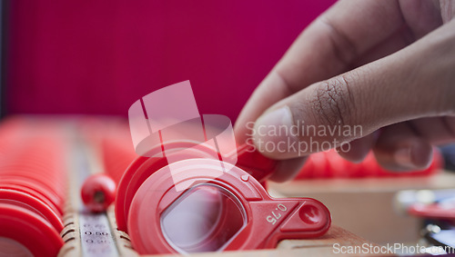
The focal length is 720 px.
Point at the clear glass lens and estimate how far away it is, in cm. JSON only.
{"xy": [203, 219], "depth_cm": 20.3}
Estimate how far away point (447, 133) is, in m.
0.285
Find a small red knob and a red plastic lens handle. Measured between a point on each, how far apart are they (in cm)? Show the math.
Small red knob: pixel (98, 192), depth ≈ 22.3 cm
Red plastic lens handle: pixel (157, 163), depth ≈ 19.3 cm
Offset in the image plane ≈ 2.4 cm
Depth offset = 22.3 − 19.3 = 3.0 cm
Straight-line distance = √(offset in the image plane² + depth offset²) = √(2.4² + 3.0²) = 3.8 cm
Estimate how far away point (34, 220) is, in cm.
17.2
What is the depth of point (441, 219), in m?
0.269
